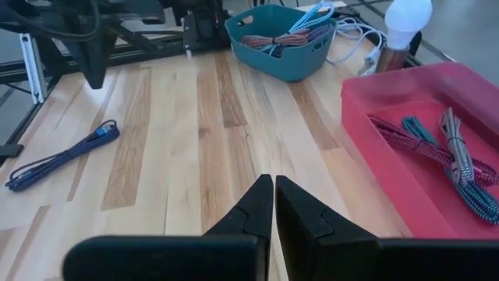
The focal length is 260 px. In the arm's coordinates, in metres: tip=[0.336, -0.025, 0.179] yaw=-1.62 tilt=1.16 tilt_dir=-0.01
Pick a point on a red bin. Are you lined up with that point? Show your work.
Red bin: pixel (405, 86)
Where the gripper would land if lowered straight down: below the picture
Gap right in the picture ≈ 0.220 m
Gap up in the picture ≈ 0.280 m
Picture right, in the arm's axes = (cos(yaw), sin(yaw)) = (cos(-1.62), sin(-1.62)) = (-0.049, -0.999)
Picture up, in the arm's axes = (-sin(yaw), cos(yaw)) = (0.999, -0.049)
Move = gap right * picture right + gap up * picture up = 0.220 * (-0.049, -0.999) + 0.280 * (0.999, -0.049) = (0.269, -0.234) m
Target = tip + move = (0.336, -0.025) + (0.269, -0.234) = (0.605, -0.259) m
Length of the move = sqrt(0.269^2 + (-0.234)^2) = 0.357 m
Lined up (within 0.02 m)? 0.357 >= 0.02, so no
